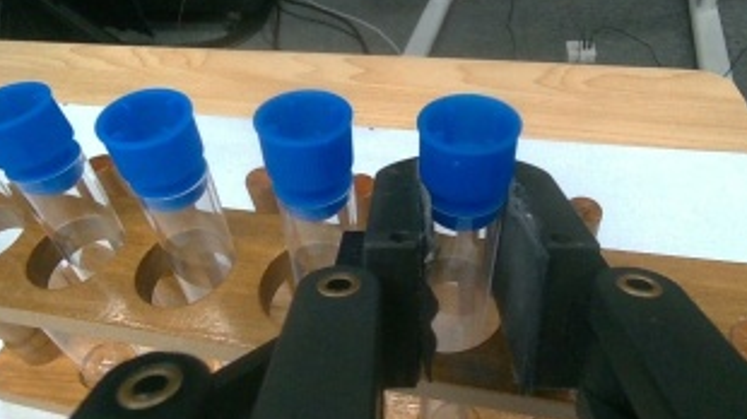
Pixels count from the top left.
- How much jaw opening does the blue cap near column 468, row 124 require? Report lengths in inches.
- 0.5 inches
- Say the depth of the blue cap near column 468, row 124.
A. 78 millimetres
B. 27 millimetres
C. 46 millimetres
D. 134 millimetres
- A
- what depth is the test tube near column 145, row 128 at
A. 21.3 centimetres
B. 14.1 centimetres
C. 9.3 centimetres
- C
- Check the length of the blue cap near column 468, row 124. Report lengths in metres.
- 0.020 metres
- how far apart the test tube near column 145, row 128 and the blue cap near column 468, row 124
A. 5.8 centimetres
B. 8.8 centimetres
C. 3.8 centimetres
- A
